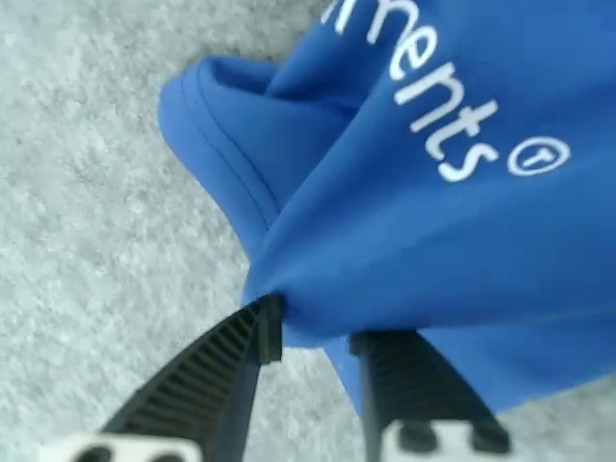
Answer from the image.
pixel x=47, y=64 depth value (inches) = 6.5
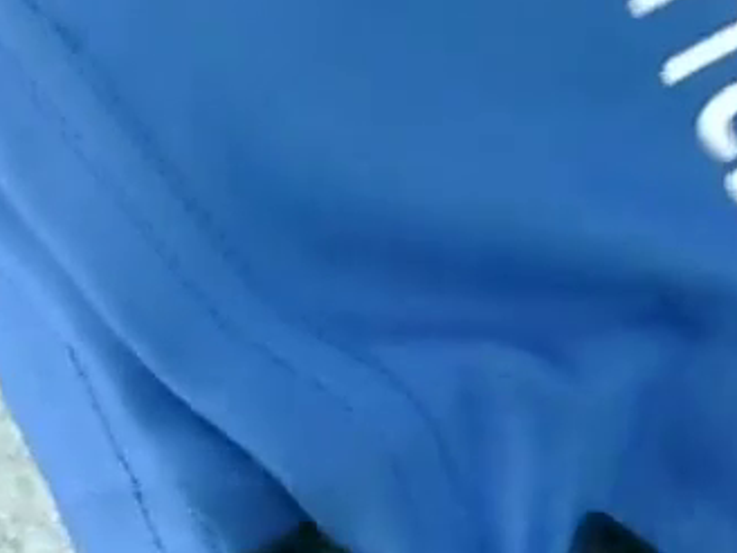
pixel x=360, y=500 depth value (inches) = 4.8
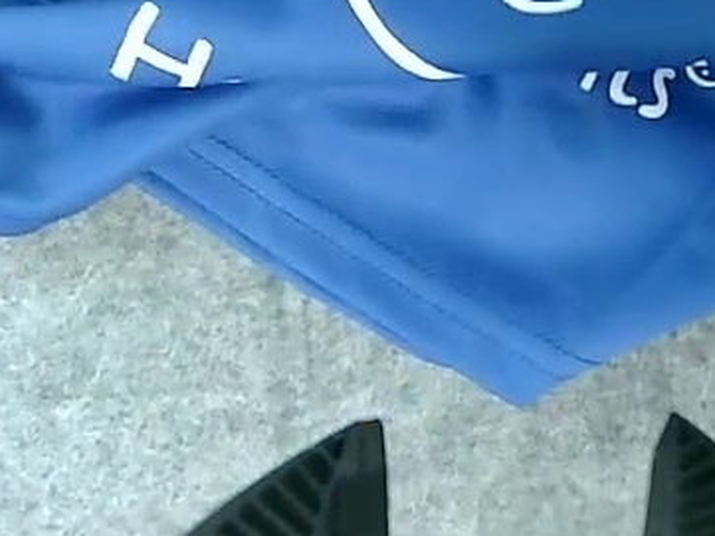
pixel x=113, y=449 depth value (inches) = 9.9
